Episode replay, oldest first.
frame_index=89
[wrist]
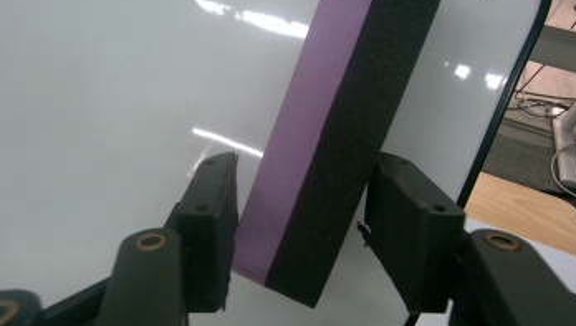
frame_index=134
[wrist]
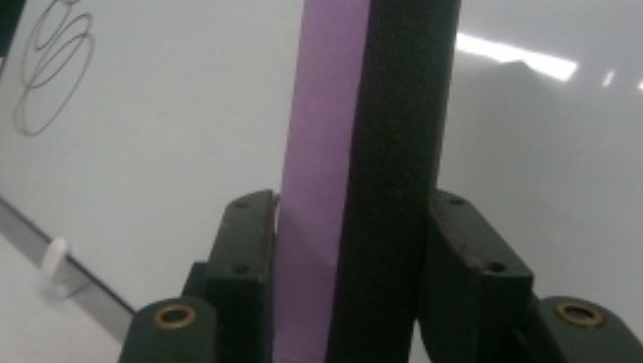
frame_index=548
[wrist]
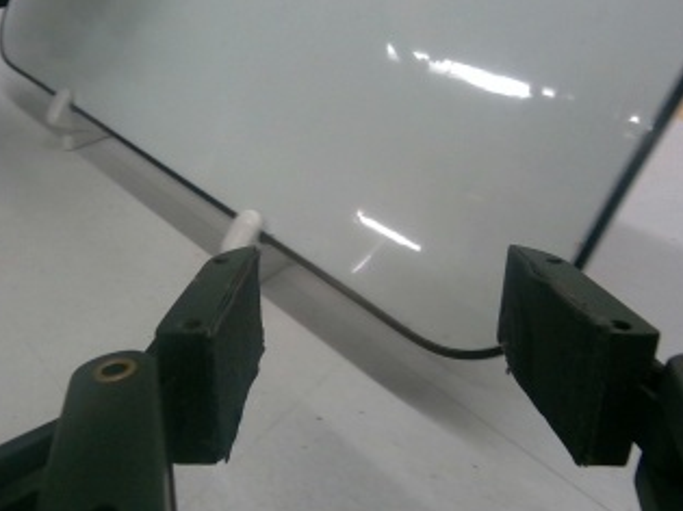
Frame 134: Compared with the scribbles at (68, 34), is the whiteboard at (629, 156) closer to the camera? Yes.
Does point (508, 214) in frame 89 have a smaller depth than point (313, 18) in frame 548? No.
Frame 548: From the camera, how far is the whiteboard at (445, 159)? 15.8 cm.
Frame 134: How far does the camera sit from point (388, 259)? 9.8 cm.
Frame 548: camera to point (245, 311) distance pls 8.7 cm.
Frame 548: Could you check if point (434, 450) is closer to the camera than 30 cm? Yes.
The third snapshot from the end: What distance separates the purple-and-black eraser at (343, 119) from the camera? 8.6 cm.
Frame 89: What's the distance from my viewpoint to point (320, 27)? 8.6 cm.
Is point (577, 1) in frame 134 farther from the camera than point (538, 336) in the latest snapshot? Yes.
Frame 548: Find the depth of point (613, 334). 6.8 cm.
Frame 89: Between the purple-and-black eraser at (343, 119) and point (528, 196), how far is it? 41.9 cm.
